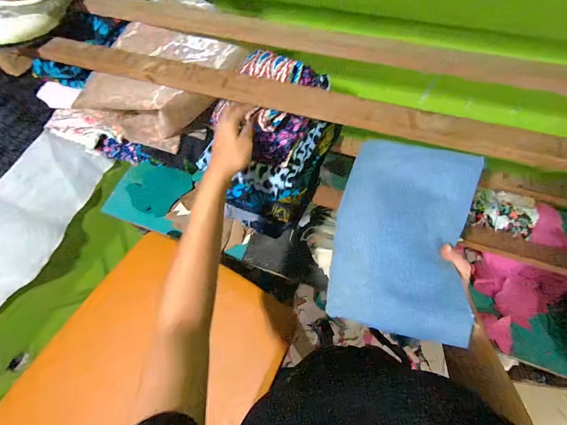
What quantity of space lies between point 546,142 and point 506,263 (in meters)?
0.512

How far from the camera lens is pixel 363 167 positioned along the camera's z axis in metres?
0.440

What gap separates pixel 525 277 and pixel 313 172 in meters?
0.627

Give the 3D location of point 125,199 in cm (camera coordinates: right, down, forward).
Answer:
(-53.0, -4.5, 93.1)

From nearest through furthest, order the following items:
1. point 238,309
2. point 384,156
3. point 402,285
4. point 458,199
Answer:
point 402,285 < point 458,199 < point 384,156 < point 238,309

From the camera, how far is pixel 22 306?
85.0cm

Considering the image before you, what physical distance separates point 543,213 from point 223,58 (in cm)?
88.8

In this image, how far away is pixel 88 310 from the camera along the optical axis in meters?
0.825

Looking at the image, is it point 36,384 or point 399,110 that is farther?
point 36,384

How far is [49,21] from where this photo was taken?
0.485 m

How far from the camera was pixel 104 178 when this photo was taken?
0.965m

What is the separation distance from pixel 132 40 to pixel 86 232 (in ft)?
2.524

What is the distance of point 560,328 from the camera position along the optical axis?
679mm

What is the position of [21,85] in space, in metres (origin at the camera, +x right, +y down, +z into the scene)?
(-0.633, -0.305, 0.670)

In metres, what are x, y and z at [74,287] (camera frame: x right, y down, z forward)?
(-0.768, 0.276, 1.018)

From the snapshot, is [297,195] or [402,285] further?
[297,195]

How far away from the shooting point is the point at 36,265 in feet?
2.743

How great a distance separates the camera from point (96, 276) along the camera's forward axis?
108.7 cm

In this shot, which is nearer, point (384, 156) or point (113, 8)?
point (384, 156)

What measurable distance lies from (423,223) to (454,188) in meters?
0.074

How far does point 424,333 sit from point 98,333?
3.031ft

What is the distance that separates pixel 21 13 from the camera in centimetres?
45.2

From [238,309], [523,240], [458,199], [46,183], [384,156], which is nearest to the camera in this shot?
[458,199]
